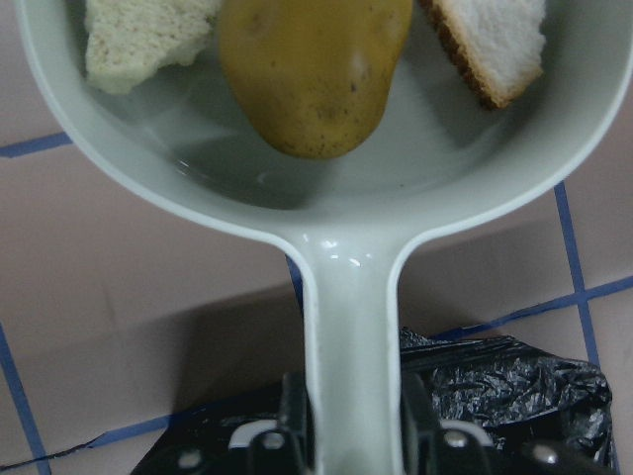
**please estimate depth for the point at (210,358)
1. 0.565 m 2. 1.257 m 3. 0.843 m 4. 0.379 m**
4

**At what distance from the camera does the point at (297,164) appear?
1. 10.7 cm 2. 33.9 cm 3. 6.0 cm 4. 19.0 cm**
4

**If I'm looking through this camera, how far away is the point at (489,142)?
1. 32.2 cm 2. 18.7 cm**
2

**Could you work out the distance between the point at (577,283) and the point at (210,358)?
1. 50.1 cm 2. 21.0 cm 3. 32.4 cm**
3

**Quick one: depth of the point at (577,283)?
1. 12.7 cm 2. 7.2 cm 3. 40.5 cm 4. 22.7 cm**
3

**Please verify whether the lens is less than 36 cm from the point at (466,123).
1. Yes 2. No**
1

